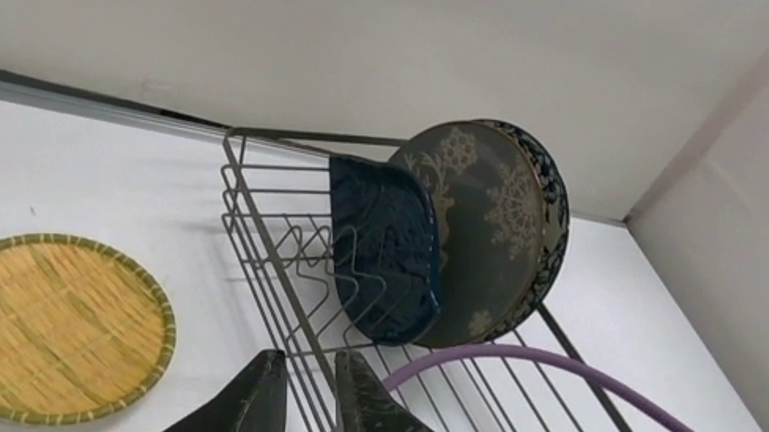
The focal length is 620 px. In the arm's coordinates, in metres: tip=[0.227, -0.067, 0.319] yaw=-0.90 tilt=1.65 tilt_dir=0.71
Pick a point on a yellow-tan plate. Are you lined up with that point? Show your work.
Yellow-tan plate: pixel (48, 327)
Going straight down, the gripper lands: below the image
Error right in the image ≈ -0.108 m
Error up in the image ≈ 0.217 m
Image right, in the arm's axes = (cos(yaw), sin(yaw)) = (cos(-0.90), sin(-0.90)) = (0.622, -0.783)
Image up, in the arm's axes = (-sin(yaw), cos(yaw)) = (0.783, 0.622)
Move = error right * image right + error up * image up = -0.108 * (0.622, -0.783) + 0.217 * (0.783, 0.622) = (0.103, 0.220) m
Target = tip + move = (0.227, -0.067) + (0.103, 0.220) = (0.330, 0.153) m
Length of the move = sqrt(0.103^2 + 0.220^2) = 0.243 m
Lined up (within 0.02 m)? 0.243 >= 0.02, so no
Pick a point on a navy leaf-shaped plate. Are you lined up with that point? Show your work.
Navy leaf-shaped plate: pixel (383, 245)
Going straight down, the gripper lands: below the image
Error right in the image ≈ 0.147 m
Error up in the image ≈ 0.333 m
Image right, in the arm's axes = (cos(yaw), sin(yaw)) = (cos(-0.90), sin(-0.90)) = (0.622, -0.783)
Image up, in the arm's axes = (-sin(yaw), cos(yaw)) = (0.783, 0.622)
Move = error right * image right + error up * image up = 0.147 * (0.622, -0.783) + 0.333 * (0.783, 0.622) = (0.352, 0.092) m
Target = tip + move = (0.227, -0.067) + (0.352, 0.092) = (0.579, 0.025) m
Length of the move = sqrt(0.352^2 + 0.092^2) = 0.364 m
Lined up (within 0.02 m)? 0.364 >= 0.02, so no
